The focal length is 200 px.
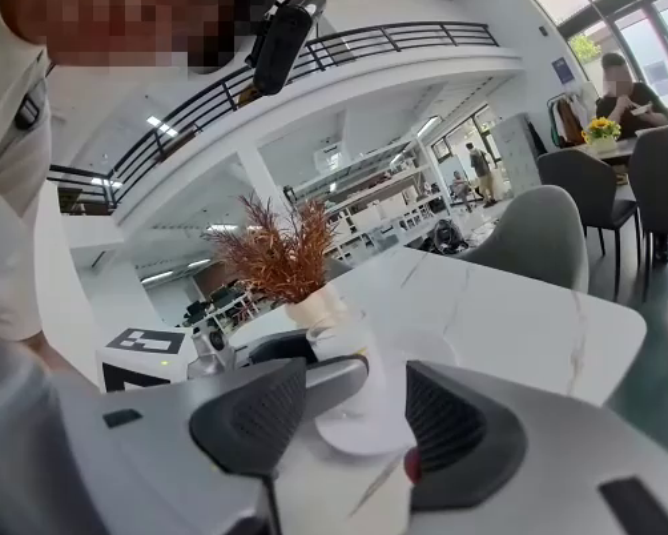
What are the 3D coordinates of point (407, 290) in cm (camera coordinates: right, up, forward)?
(13.3, -4.3, 34.7)

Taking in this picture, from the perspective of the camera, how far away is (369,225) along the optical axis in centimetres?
252.1

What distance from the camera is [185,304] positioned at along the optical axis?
5.534m

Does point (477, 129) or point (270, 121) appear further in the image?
point (477, 129)

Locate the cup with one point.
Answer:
(343, 337)

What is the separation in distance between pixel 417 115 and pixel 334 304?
17.080ft

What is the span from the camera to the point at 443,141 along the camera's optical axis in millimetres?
5054

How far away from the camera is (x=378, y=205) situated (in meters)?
2.461

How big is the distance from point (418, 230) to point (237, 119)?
2.870 m

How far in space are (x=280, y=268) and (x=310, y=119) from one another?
2.814 metres

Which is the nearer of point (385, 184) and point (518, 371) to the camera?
point (518, 371)

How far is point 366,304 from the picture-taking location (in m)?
0.387

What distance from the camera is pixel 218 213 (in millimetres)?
4470

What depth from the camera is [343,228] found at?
2607 millimetres

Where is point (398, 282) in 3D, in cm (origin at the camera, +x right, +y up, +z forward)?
(13.3, -3.2, 40.0)

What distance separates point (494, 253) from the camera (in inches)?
21.76

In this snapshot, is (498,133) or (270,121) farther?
(498,133)

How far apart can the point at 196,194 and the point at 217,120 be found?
4.414 ft
